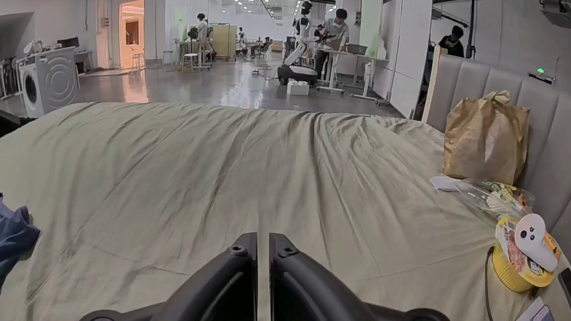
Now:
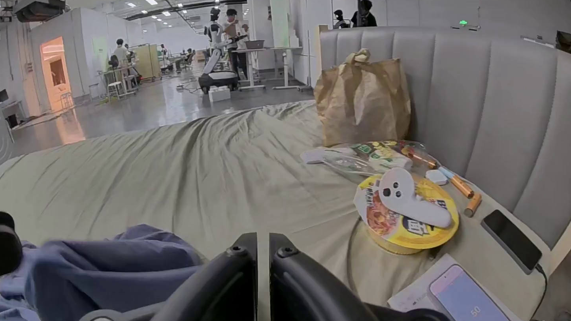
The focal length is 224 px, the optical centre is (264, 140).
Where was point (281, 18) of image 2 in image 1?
[371, 27]
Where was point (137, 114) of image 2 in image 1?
[206, 89]
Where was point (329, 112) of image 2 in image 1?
[461, 142]
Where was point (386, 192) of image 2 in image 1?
[523, 234]
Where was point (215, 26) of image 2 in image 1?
[304, 20]
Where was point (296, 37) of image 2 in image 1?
[384, 49]
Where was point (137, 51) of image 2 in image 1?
[216, 29]
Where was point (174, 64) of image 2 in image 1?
[249, 48]
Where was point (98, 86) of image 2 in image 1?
[172, 53]
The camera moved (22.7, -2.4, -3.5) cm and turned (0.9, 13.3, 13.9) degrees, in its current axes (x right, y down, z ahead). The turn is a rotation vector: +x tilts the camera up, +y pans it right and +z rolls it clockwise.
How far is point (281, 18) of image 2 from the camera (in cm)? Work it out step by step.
Same point in image 1: (371, 27)
Lens distortion: too large to triangulate
Depth ≈ 373.2 cm
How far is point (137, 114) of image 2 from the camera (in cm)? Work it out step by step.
Same point in image 1: (206, 89)
Lens distortion: too large to triangulate
Depth ≈ 337.4 cm
